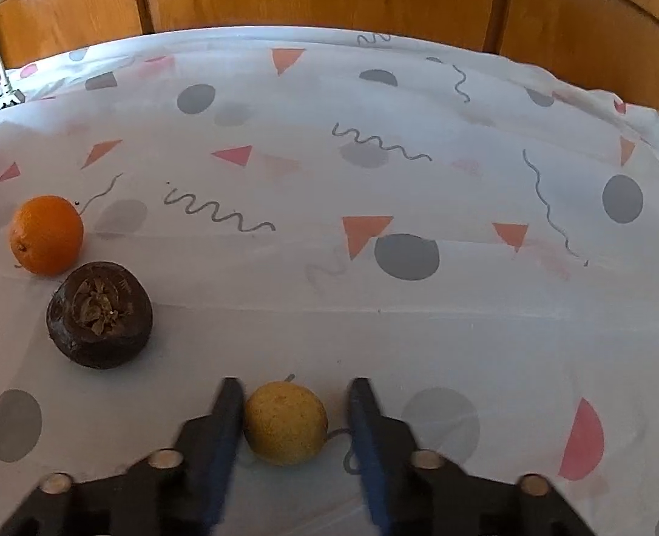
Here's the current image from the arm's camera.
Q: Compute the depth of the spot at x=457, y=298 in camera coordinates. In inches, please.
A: about 6.1 in
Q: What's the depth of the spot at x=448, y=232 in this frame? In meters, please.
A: about 0.182 m
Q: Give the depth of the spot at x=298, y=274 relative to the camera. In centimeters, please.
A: about 15.8 cm
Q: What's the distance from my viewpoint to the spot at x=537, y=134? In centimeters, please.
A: about 24.1 cm
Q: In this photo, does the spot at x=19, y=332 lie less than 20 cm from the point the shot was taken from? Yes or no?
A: yes
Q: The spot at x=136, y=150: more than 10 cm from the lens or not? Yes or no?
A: yes
